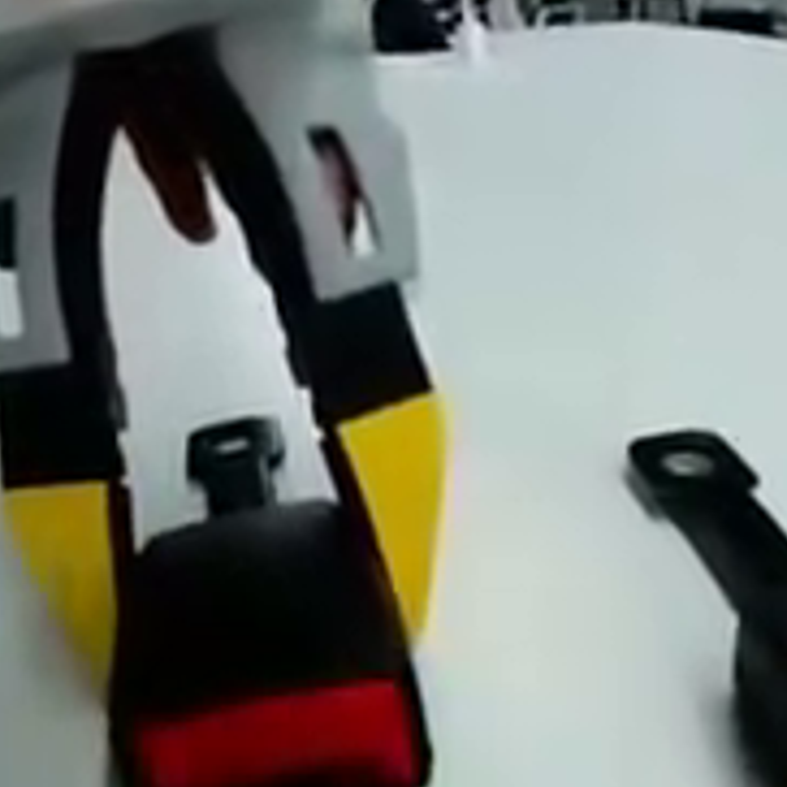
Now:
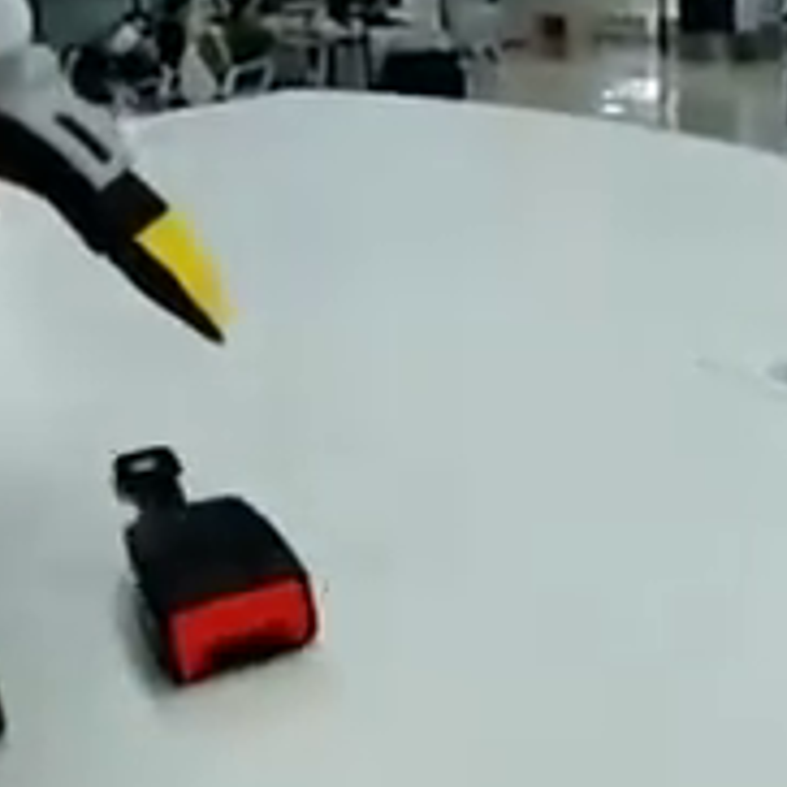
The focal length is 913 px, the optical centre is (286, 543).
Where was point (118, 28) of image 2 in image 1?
out of view
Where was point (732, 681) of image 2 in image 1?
out of view
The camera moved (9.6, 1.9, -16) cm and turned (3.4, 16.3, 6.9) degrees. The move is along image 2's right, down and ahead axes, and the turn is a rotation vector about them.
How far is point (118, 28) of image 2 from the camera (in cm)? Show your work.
Match in image 1: out of view, so can't triangulate
Estimated depth ≈ 524.4 cm
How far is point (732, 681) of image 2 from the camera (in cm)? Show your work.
Match in image 1: out of view, so can't triangulate
Estimated depth ≈ 25.2 cm
